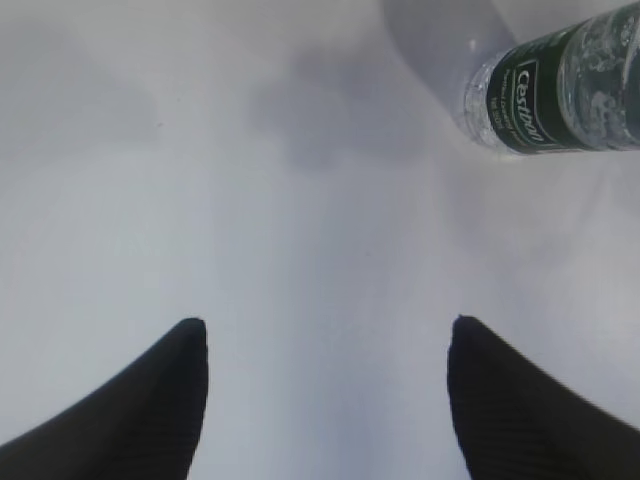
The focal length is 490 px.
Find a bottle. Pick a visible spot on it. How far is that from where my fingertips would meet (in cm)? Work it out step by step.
Where the fingertips would meet: at (329, 353), depth ≈ 12.0 cm
Bottle: at (563, 92), depth ≈ 21.2 cm
Ahead = object depth − fingertip depth = 21.2 − 12.0 = 9.2 cm
Right of the fingertips ≈ 10.2 cm
Down from the fingertips ≈ -8.8 cm
Distance = √(ahead² + right² + down²) = √(9.2² + 10.2² + (-8.8)²) = 16.3 cm
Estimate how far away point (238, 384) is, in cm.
27.2
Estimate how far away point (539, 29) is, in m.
0.30
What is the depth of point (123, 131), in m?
0.25
